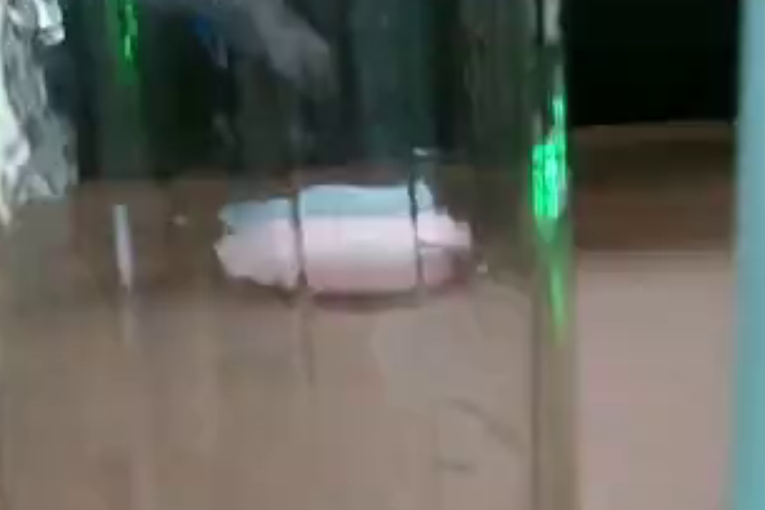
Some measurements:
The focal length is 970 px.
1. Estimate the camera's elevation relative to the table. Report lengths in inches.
4.6
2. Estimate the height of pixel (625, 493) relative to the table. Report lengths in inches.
0.0
